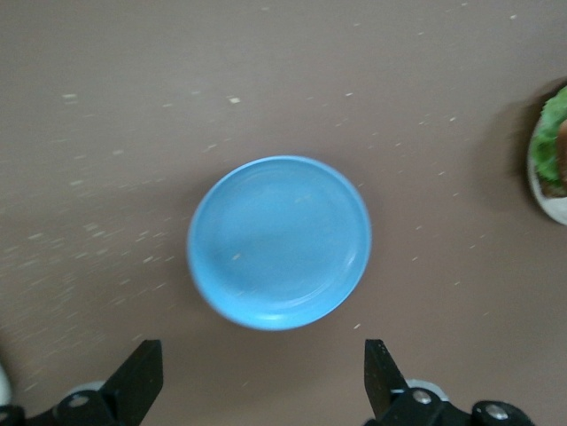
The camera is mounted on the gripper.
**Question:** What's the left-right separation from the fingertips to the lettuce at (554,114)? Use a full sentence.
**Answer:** Taken left-right from the claw, the lettuce at (554,114) is located 30.3 cm right.

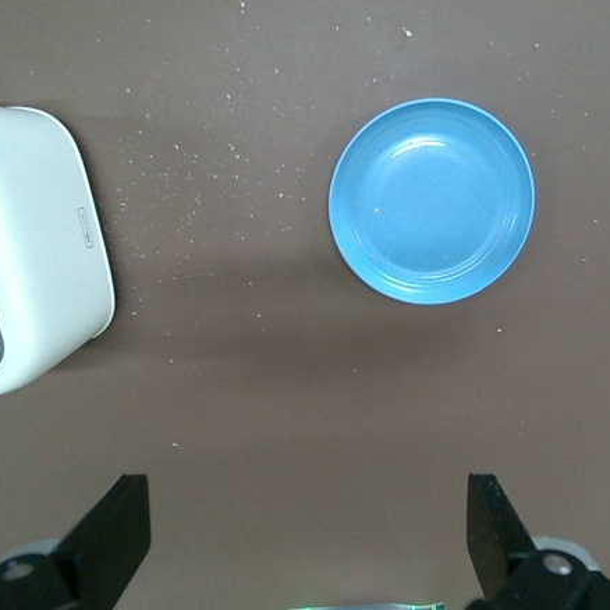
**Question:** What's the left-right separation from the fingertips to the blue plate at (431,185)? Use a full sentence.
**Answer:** Taken left-right from the claw, the blue plate at (431,185) is located 9.4 cm right.

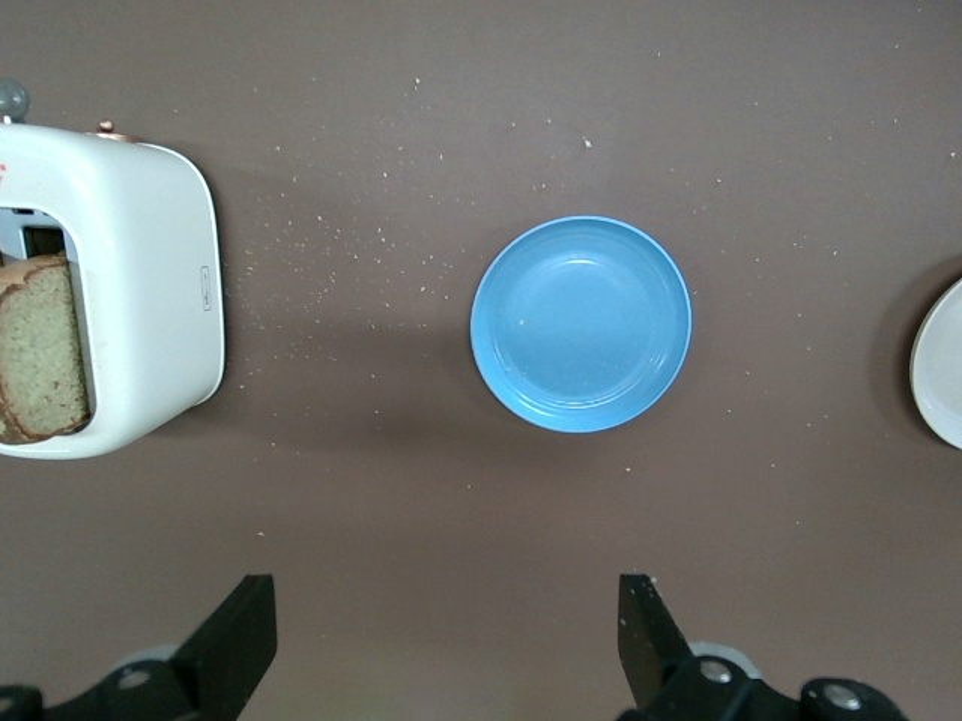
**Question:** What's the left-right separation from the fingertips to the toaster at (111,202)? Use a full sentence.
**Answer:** Taken left-right from the claw, the toaster at (111,202) is located 23.1 cm left.

